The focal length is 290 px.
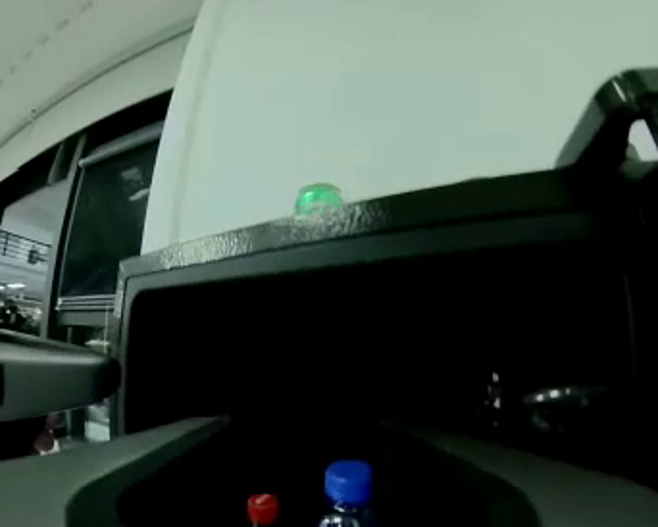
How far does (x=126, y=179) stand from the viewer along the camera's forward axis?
3.788 ft

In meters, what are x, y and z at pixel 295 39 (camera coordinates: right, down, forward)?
(-0.094, -0.712, 0.795)

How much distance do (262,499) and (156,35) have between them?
6.837 feet

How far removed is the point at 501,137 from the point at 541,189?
0.62 m

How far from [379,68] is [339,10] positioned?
0.35m

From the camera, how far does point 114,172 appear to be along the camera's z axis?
1188 mm

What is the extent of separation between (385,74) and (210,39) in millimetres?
705

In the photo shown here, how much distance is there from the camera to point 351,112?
2.222ft

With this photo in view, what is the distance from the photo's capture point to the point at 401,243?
129 mm

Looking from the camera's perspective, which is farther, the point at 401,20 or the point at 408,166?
the point at 401,20

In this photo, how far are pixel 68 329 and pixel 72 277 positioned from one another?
0.26 m

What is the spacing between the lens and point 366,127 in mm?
657

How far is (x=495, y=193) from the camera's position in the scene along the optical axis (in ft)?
0.38

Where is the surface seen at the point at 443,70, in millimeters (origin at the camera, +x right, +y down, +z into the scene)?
(301, -498, 660)

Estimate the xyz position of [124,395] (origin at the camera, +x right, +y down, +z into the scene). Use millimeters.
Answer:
(-168, 109, 193)

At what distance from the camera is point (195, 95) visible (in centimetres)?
80.3

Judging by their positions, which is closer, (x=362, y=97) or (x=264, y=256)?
(x=264, y=256)

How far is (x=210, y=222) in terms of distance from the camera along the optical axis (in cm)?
68.1

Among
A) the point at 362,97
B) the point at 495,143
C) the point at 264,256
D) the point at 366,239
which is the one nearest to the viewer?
the point at 366,239

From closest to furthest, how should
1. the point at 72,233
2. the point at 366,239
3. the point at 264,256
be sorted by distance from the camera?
the point at 366,239, the point at 264,256, the point at 72,233

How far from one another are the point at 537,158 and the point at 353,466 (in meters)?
0.69

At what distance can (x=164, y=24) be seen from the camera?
4.028ft

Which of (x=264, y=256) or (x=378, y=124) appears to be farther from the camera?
(x=378, y=124)
